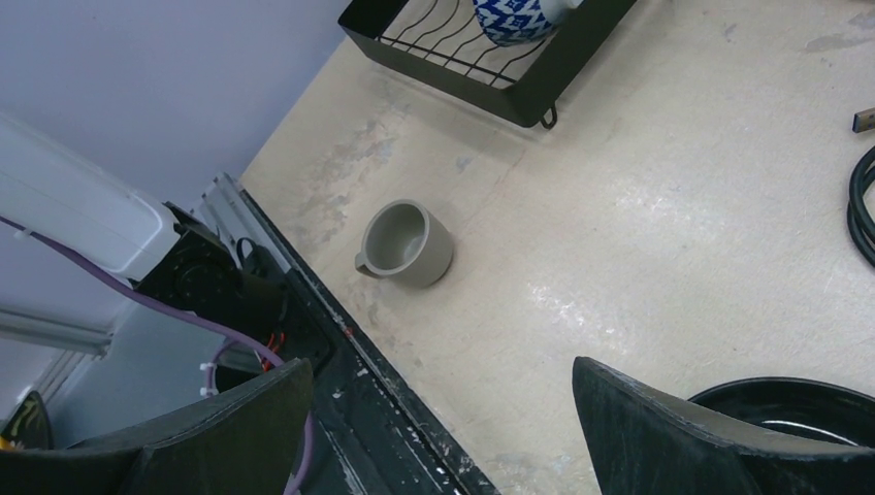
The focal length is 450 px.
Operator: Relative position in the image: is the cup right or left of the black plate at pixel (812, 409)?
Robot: left
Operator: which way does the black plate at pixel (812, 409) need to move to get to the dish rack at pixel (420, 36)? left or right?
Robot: left
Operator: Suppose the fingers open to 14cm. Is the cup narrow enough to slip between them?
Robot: yes
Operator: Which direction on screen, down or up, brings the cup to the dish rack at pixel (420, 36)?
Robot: up
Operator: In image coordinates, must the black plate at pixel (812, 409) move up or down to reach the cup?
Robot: up
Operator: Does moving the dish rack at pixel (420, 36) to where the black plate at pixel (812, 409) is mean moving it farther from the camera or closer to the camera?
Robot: closer
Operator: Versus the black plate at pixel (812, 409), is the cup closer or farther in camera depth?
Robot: farther
